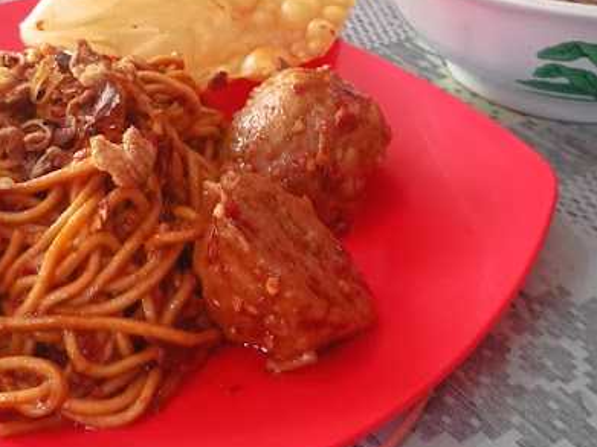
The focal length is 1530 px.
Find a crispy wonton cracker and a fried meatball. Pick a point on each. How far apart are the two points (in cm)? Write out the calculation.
Crispy wonton cracker: pixel (183, 3), depth: about 48.6 cm
Fried meatball: pixel (275, 272), depth: about 39.6 cm
Gap in the image plane: about 7.9 cm
Depth gap = 48.6 - 39.6 = 9.0 cm
Straight-line distance = sqrt(gap in the image plane^2 + depth gap^2) = sqrt(7.9^2 + 9.0^2) = 12.0 cm
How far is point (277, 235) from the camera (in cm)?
40.4
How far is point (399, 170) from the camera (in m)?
0.443
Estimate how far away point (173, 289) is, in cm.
42.0
